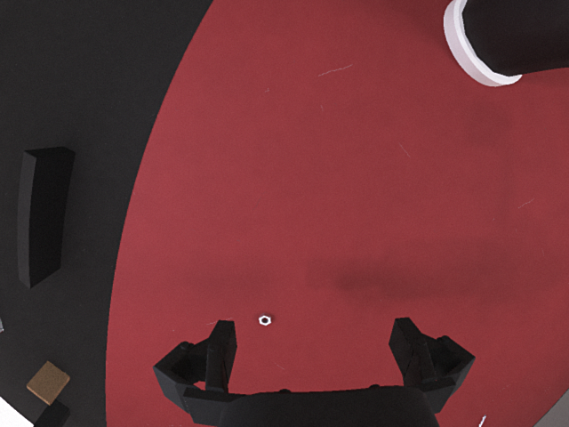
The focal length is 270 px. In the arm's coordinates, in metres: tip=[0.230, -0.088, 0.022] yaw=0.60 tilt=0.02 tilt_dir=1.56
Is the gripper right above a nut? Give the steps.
Nut: pixel (265, 321)
Going straight down, the gripper lands at: (306, 273)
Offset right in the picture ~ -0.035 m
Offset up in the picture ~ -0.049 m
Picture right, in the arm's axes = (cos(yaw), sin(yaw)) = (cos(0.60), sin(0.60)) = (0.825, 0.565)
Picture up, in the arm's axes = (-sin(yaw), cos(yaw)) = (-0.565, 0.825)
Move = offset right * picture right + offset up * picture up = -0.035 * (0.825, 0.565) + (-0.049) * (-0.565, 0.825) = (-0.001, -0.060) m
Target = tip + move = (0.230, -0.088) + (-0.001, -0.060) = (0.229, -0.148) m
Distance to move = sqrt((-0.001)**2 + (-0.060)**2) = 0.060 m
Lined up (within 0.02 m)? 0.060 >= 0.02, so no
